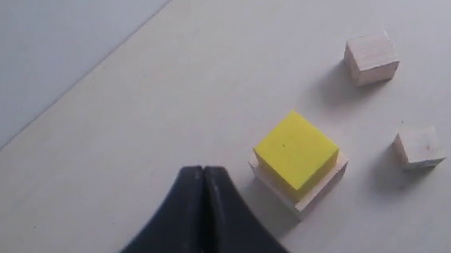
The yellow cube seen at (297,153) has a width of 6.8 centimeters.
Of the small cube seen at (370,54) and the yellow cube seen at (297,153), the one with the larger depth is the small cube.
